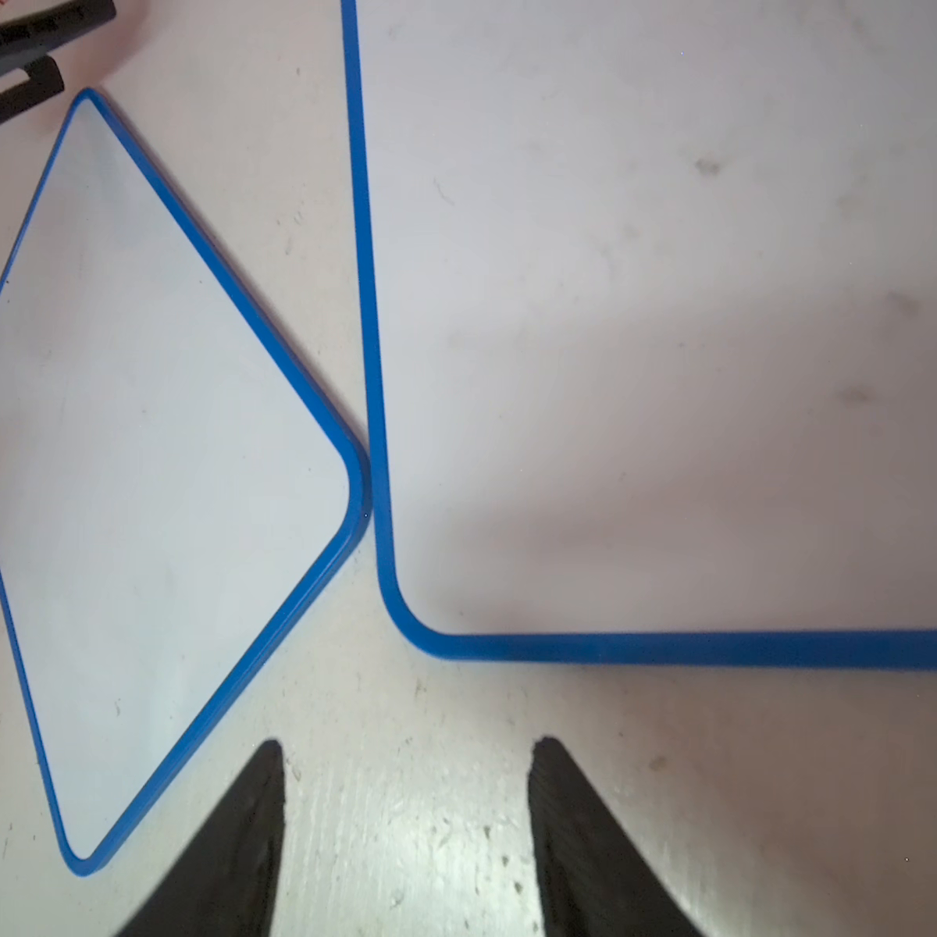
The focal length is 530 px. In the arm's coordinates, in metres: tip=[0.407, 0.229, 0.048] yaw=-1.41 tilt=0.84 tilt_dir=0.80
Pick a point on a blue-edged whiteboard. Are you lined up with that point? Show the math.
Blue-edged whiteboard: pixel (165, 457)
Where the gripper would land if lowered straight down: (506, 719)
Offset right in the picture ≈ -0.147 m
Offset up in the picture ≈ 0.074 m
Picture right, in the arm's axes = (cos(yaw), sin(yaw)) = (cos(-1.41), sin(-1.41)) = (0.160, -0.987)
Picture up, in the arm's axes = (-sin(yaw), cos(yaw)) = (0.987, 0.160)
Move = offset right × picture right + offset up × picture up = -0.147 × (0.160, -0.987) + 0.074 × (0.987, 0.160) = (0.050, 0.157) m
New position = tip + move = (0.407, 0.229) + (0.050, 0.157) = (0.457, 0.386) m
Length of the move = √(0.050² + 0.157²) = 0.165 m
Lined up (within 0.02 m)? 0.165 ≥ 0.02, so no
